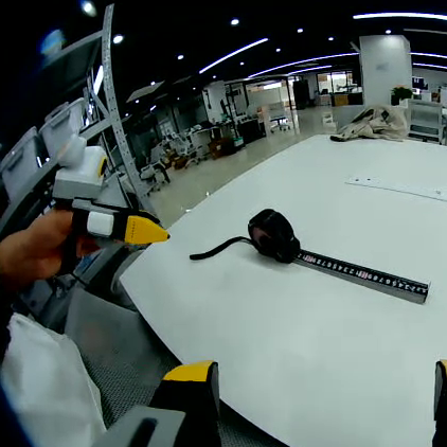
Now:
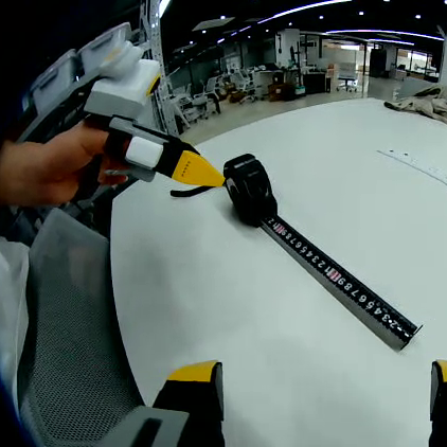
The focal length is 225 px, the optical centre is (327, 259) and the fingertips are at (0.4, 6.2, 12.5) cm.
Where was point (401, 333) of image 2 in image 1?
[420, 291]
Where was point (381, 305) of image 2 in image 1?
[401, 280]
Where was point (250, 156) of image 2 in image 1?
[270, 210]
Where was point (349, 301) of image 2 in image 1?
[380, 286]
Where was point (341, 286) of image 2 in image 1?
[371, 279]
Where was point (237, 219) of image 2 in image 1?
[271, 261]
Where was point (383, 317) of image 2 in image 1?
[405, 287]
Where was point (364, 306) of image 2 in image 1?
[391, 285]
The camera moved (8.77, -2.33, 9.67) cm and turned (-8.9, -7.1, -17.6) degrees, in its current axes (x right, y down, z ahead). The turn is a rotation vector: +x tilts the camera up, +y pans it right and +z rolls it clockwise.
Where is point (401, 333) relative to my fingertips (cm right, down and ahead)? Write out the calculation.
In image 1: (420, 291)
Lens distortion: small
With the camera's turn undone = (420, 291) rotated by (8.9, 7.1, 17.6) degrees = (442, 289)
Shift in y = 289 - 333 = -44 px
Pixels from centre = 289 - 259 = 30 px
Depth = (focal length * move down - pixels from centre * move ahead) / shift = (225 * (-2.33) - 30 * 9.67) / (-44) = (-524.25 - 290.1) / (-44) = -814.35 / (-44) = 18.5 cm
Right of the camera ~ 6.6 cm
Down from the camera ~ 6.6 cm
Offset = (right, down, depth) - fingertips = (6.6, 6.6, 18.5) - (0.4, 6.2, 12.5) = (6.2, 0.4, 6.0) cm
Between the fingers? no
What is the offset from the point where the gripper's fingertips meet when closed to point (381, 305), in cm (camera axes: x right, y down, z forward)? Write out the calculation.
In image 1: (401, 280)
Lens distortion: small
With the camera's turn undone = (401, 280) rotated by (8.9, 7.1, 17.6) degrees = (427, 272)
Shift in x = 427 - 381 = 46 px
Pixels from centre = 427 - 327 = 100 px
Depth = (focal length * move right - pixels from centre * move ahead) / shift = (225 * 8.77 - 100 * 9.67) / 46 = (1973.25 - 967) / 46 = 1006.25 / 46 = 21.9 cm
Right of the camera ~ 5.4 cm
Down from the camera ~ 4.6 cm
Offset = (right, down, depth) - fingertips = (5.4, 4.6, 21.9) - (0.4, 6.2, 12.5) = (5.0, -1.6, 9.4) cm
Between the fingers? no
